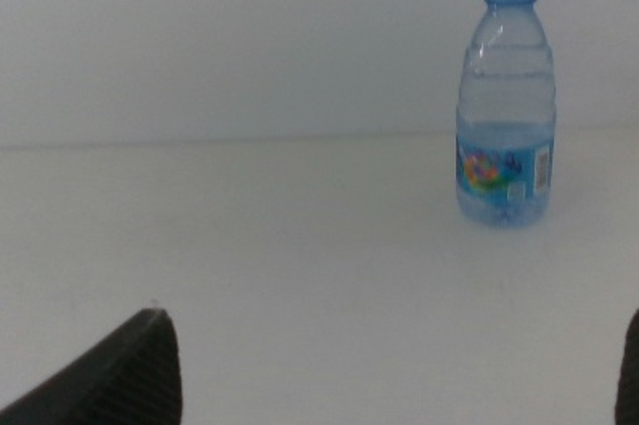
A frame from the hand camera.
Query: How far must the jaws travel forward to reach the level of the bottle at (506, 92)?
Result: About 0.35 metres
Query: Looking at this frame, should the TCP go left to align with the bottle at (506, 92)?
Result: No
